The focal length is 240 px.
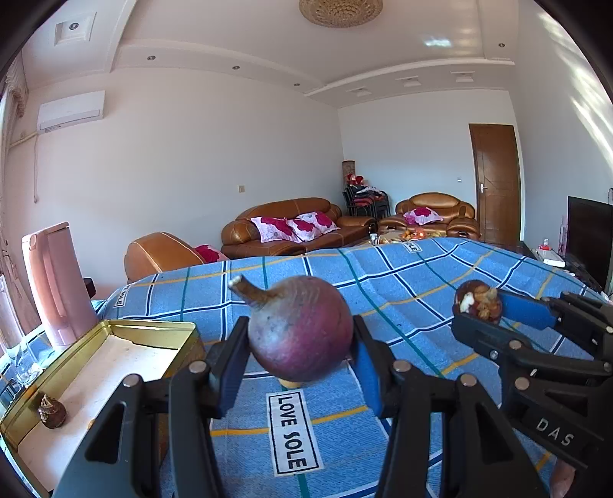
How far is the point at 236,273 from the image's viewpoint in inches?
16.51

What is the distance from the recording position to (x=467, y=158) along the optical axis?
9.451ft

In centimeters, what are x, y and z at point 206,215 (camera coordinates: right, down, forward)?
(-107.8, -53.2, 252.0)

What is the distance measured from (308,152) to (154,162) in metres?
2.473

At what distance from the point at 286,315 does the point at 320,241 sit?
2.548 meters

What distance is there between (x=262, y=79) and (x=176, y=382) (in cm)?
381.2

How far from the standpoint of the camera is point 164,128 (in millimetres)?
1947

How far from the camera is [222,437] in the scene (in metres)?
0.153

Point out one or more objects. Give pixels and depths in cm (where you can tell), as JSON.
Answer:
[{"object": "gold tin tray", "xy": [115, 368], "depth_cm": 22.0}, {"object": "blue checked cloth", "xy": [383, 291], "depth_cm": 37.4}, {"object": "small dark mangosteen", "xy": [478, 302], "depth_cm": 11.0}, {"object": "pink jug", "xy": [54, 284]}, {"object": "large round purple fruit", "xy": [303, 318], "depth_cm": 8.9}]

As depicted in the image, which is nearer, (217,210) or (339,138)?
(217,210)

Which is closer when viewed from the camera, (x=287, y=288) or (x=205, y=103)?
(x=287, y=288)

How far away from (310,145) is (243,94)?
145.8cm

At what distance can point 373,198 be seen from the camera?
369.5cm

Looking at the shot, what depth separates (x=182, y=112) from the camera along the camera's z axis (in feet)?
6.721

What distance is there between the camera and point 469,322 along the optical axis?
0.102 metres

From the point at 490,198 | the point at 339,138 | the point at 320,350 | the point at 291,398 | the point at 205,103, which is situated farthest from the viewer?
the point at 339,138

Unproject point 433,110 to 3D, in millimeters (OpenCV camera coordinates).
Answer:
(2333, -2650, 2956)

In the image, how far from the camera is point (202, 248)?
1990mm
